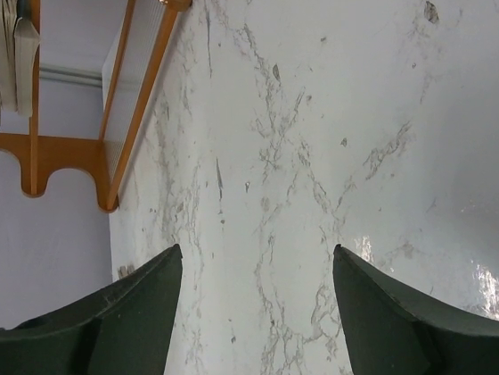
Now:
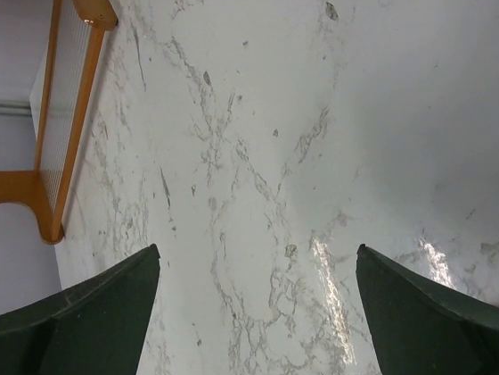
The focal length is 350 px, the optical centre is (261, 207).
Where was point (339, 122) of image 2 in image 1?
[422, 142]
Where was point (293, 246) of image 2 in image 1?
hidden
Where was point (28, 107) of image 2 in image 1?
[99, 78]
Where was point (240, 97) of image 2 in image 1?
[309, 97]
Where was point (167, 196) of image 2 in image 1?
[219, 188]
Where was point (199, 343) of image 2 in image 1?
[233, 340]
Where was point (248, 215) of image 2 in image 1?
[301, 224]
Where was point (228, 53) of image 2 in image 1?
[303, 47]
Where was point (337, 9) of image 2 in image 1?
[438, 10]
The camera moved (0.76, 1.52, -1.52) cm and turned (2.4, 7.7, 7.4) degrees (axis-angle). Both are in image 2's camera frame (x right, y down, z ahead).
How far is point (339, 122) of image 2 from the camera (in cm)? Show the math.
Match in image 1: (422, 142)
Lens distortion: small
Corrected for the turn = (422, 142) rotated by (-2.4, -7.7, -7.4) degrees = (359, 144)
Parallax in y = 144 - 122 = 22 px
Pixels from centre = 144 - 207 = -63 px
Depth = (focal length · move down - pixels from centre · move ahead) / parallax = (350 · 1.52 - (-63) · (-1.52)) / 22 = (532 - 95.76) / 22 = 436.24 / 22 = 19.8 cm
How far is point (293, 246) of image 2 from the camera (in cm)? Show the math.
Match in image 1: hidden, so can't triangulate
Depth ≈ 24.2 cm
